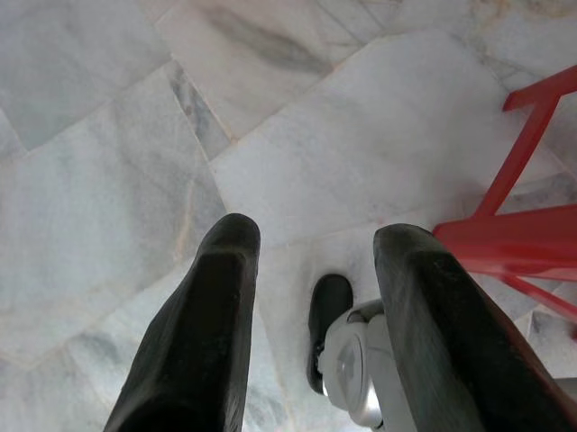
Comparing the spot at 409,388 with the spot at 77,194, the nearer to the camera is the spot at 409,388.
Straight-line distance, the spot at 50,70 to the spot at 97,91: 0.104 m.
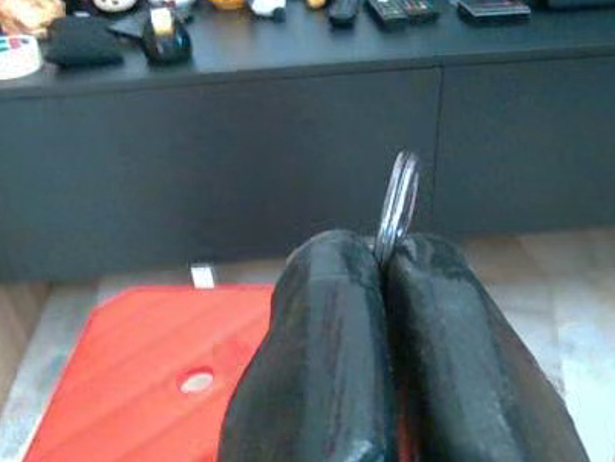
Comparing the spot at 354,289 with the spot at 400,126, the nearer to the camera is the spot at 354,289.
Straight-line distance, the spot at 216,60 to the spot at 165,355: 0.473 m.
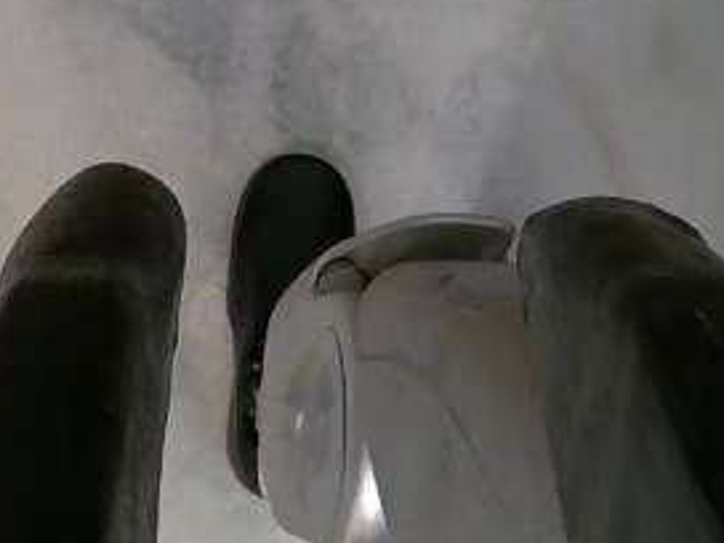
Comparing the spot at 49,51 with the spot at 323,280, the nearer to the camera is the spot at 323,280.
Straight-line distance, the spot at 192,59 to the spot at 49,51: 0.082 m.
